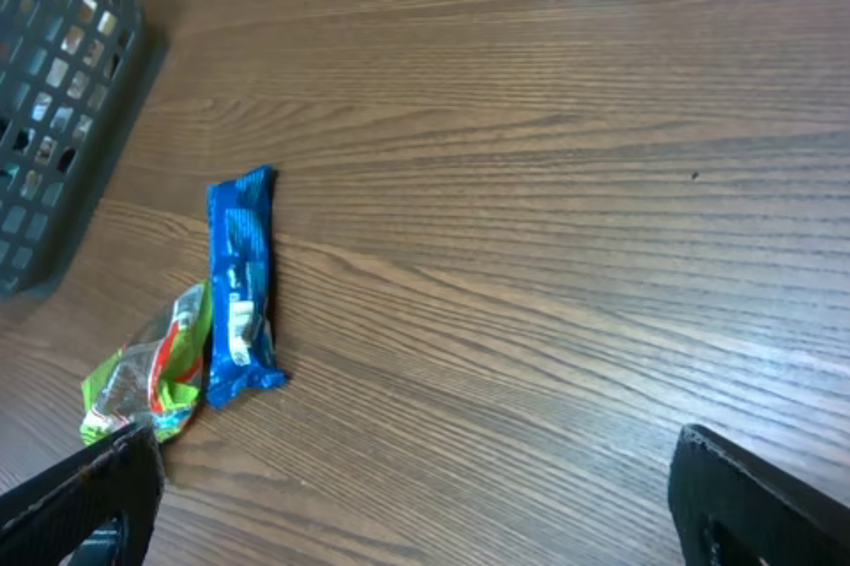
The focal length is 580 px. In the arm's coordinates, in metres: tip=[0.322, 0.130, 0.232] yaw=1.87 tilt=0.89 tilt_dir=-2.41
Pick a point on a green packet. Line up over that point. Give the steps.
Green packet: at (144, 386)
Going straight down, the gripper lands at: (630, 457)
Gap right in the image: about -0.322 m
Gap up in the image: about 0.047 m
Image right, in the arm's axes = (cos(yaw), sin(yaw)) = (cos(1.87), sin(1.87)) = (-0.295, 0.956)
Image up, in the arm's axes = (-sin(yaw), cos(yaw)) = (-0.956, -0.295)
Move = gap right * image right + gap up * image up = -0.322 * (-0.295, 0.956) + 0.047 * (-0.956, -0.295) = (0.050, -0.322) m
Goal = tip + move = (0.322, 0.130) + (0.050, -0.322) = (0.372, -0.192) m
Length of the move = sqrt(0.050^2 + (-0.322)^2) = 0.326 m
Lined up already (within 0.02 m)? 0.326 >= 0.02, so no
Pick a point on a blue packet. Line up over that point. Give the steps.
Blue packet: at (242, 368)
Going straight down, the gripper lands at: (630, 457)
Gap right in the image: about -0.249 m
Gap up in the image: about 0.058 m
Image right, in the arm's axes = (cos(yaw), sin(yaw)) = (cos(1.87), sin(1.87)) = (-0.295, 0.956)
Image up, in the arm's axes = (-sin(yaw), cos(yaw)) = (-0.956, -0.295)
Move = gap right * image right + gap up * image up = -0.249 * (-0.295, 0.956) + 0.058 * (-0.956, -0.295) = (0.018, -0.255) m
Goal = tip + move = (0.322, 0.130) + (0.018, -0.255) = (0.340, -0.125) m
Length of the move = sqrt(0.018^2 + (-0.255)^2) = 0.256 m
Lined up already (within 0.02 m)? 0.256 >= 0.02, so no
